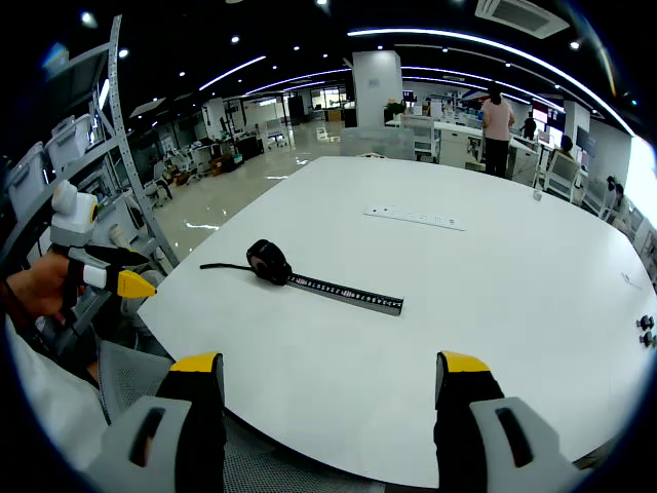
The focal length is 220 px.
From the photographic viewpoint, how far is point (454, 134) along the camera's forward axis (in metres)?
2.302

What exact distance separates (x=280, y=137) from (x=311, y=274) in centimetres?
590.6

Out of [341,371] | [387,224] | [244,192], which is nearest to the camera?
[341,371]

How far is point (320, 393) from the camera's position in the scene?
0.263m

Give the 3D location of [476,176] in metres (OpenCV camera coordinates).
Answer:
(0.691, -0.370, 0.827)

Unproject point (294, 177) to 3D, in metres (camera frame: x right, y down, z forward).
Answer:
(-0.174, -0.349, 0.943)

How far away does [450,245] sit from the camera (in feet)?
1.552

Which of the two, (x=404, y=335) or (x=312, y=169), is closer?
(x=404, y=335)

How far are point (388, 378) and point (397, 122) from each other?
333.3cm

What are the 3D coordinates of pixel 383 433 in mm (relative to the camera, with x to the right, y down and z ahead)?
(67, 235, 206)

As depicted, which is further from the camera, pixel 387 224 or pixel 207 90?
pixel 207 90

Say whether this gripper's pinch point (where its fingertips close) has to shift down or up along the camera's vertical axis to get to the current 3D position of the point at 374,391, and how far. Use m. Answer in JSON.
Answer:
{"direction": "down", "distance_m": 0.131}

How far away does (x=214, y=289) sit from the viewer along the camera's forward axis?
17.61 inches

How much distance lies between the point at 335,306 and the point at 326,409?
0.183 meters

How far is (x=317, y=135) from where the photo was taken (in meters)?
5.164

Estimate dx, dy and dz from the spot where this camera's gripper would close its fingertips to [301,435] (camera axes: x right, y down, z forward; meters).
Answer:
(-0.045, 0.182, 0.088)

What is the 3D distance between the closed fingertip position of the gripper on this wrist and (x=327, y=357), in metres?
0.207

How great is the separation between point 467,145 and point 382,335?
316.4 cm

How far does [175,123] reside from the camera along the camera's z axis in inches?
167.88

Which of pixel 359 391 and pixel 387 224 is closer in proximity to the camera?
pixel 359 391

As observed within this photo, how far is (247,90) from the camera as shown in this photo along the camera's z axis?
478.9 centimetres

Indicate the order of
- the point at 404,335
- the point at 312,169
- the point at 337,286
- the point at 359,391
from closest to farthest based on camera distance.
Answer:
the point at 359,391 → the point at 404,335 → the point at 337,286 → the point at 312,169

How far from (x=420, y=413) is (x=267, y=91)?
278.94 inches

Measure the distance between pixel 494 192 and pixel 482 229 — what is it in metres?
0.348

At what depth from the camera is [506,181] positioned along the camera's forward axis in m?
0.788

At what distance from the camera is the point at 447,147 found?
2409 mm

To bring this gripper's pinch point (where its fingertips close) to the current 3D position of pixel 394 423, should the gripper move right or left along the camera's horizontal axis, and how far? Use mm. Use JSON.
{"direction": "right", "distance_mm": 79}
